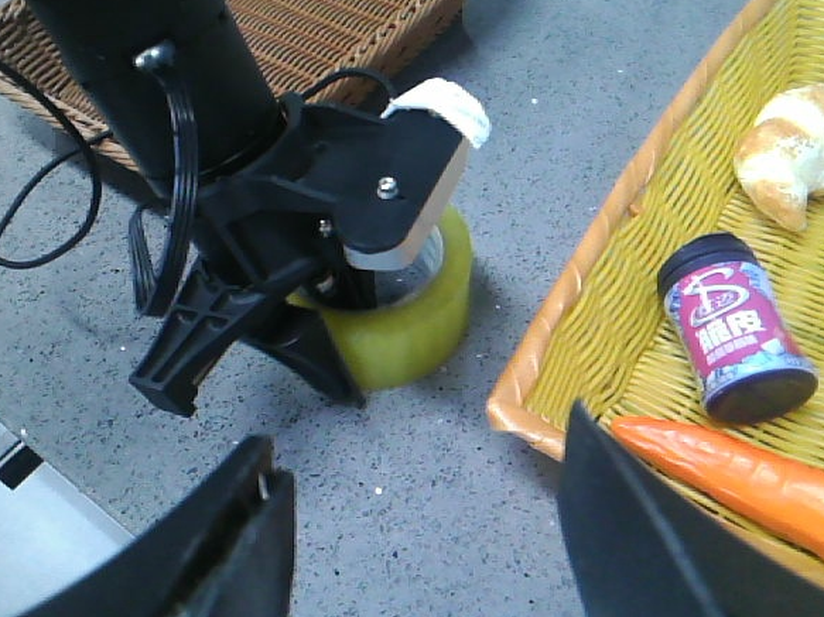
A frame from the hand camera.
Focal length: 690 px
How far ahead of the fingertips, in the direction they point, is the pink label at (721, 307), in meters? 0.194 m
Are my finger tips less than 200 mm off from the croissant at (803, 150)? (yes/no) no
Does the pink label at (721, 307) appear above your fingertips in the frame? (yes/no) yes
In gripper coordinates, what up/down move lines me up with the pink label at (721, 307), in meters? down 0.046 m
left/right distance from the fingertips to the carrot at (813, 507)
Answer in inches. right 6.0 in
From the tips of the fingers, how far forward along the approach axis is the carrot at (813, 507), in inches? 5.0 in
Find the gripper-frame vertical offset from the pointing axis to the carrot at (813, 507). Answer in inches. down 4.0 in
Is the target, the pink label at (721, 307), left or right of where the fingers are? right
